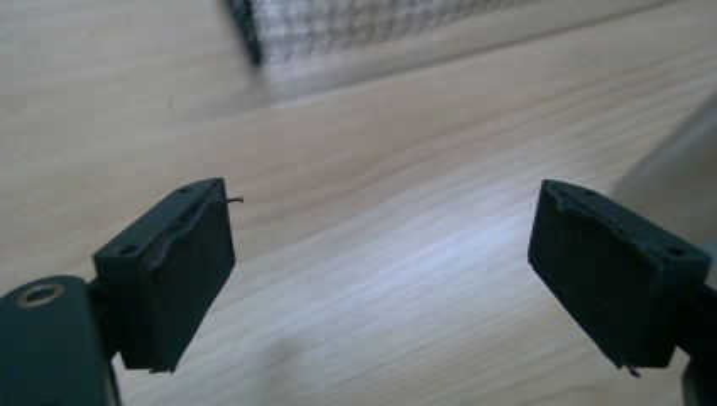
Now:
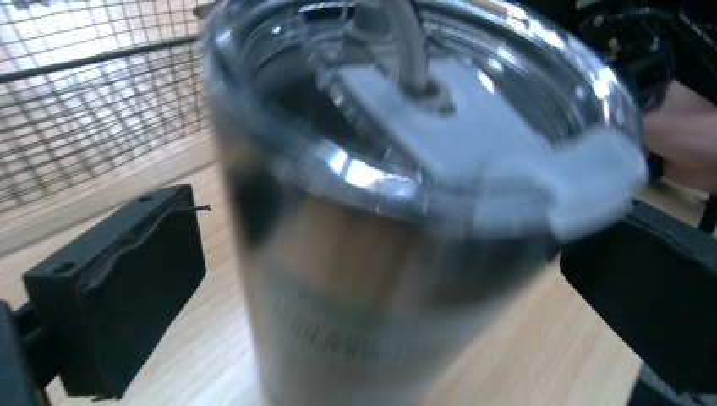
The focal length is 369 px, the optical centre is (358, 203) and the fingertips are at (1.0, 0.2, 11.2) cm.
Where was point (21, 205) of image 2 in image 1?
[322, 54]
